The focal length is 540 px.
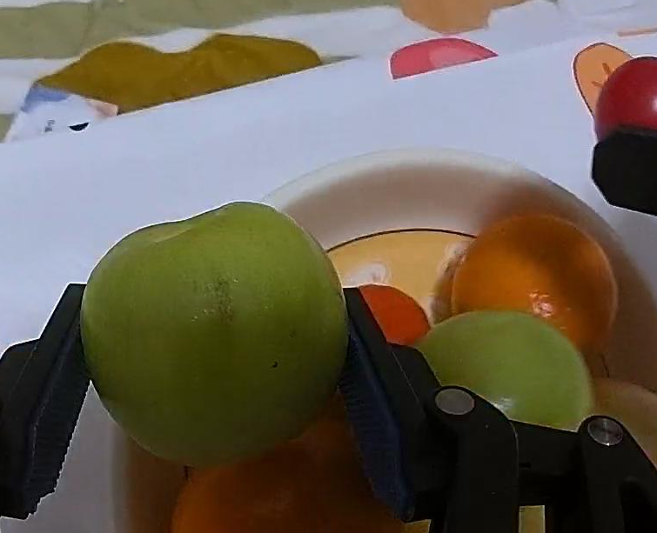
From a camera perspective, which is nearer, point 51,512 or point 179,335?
point 179,335

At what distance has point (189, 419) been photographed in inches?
3.29

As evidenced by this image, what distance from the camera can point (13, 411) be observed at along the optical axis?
0.231 ft

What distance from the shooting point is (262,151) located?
206mm

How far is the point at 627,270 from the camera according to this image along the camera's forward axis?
7.18 inches

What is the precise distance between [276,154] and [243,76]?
251 mm

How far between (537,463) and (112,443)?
4.04 inches

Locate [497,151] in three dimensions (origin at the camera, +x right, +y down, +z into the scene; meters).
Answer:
(0.077, -0.048, 0.228)

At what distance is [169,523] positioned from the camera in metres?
0.13

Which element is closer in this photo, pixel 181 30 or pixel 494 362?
pixel 494 362

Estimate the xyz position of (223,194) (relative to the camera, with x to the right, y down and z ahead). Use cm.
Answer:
(-3.9, -2.7, 19.5)

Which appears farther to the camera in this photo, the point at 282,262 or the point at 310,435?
the point at 310,435

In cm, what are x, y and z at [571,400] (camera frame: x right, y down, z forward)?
(5.4, 3.1, 10.8)

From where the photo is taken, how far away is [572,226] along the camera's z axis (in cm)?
16.6

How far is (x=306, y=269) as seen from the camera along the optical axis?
94 mm

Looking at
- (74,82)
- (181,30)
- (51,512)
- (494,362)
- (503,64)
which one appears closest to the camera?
(494,362)

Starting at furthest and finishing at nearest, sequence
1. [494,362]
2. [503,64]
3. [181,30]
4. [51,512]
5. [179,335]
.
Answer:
[181,30] → [503,64] → [51,512] → [494,362] → [179,335]

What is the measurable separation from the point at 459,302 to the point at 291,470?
0.255 ft

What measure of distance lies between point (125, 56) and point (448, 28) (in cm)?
31.6

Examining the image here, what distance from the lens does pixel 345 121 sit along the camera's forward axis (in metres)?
0.22

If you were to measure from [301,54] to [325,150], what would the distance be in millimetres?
265

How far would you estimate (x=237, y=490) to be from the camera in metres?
0.11

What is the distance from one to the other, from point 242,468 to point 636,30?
0.35 metres
